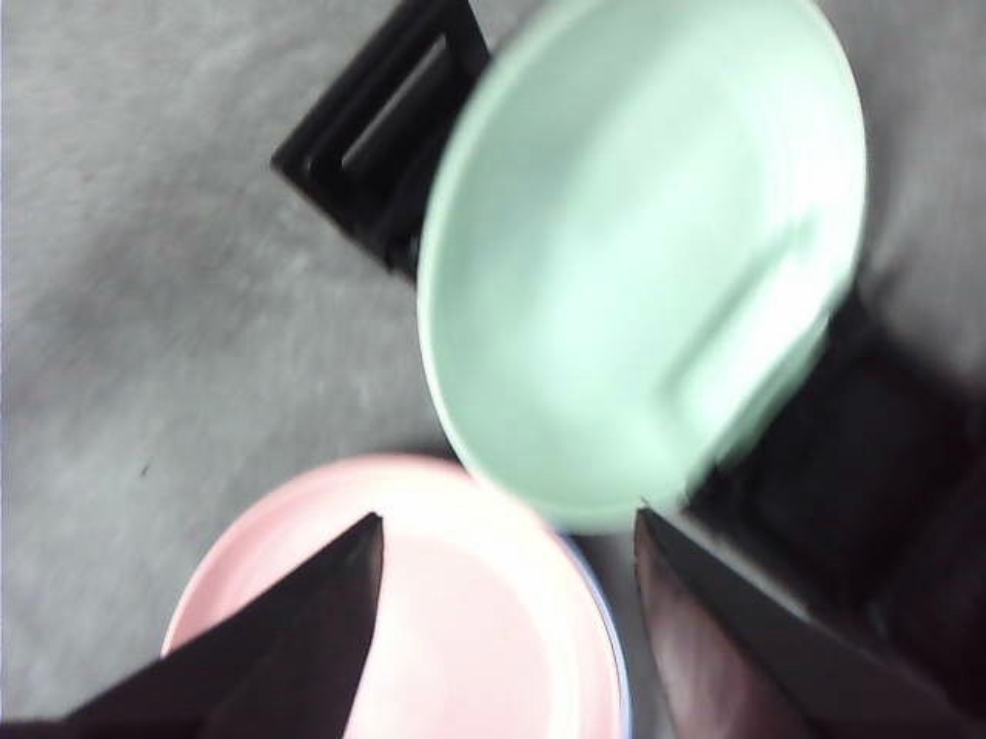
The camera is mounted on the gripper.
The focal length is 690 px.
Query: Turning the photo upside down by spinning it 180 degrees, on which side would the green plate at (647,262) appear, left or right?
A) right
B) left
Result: B
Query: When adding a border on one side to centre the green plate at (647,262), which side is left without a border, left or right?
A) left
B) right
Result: A
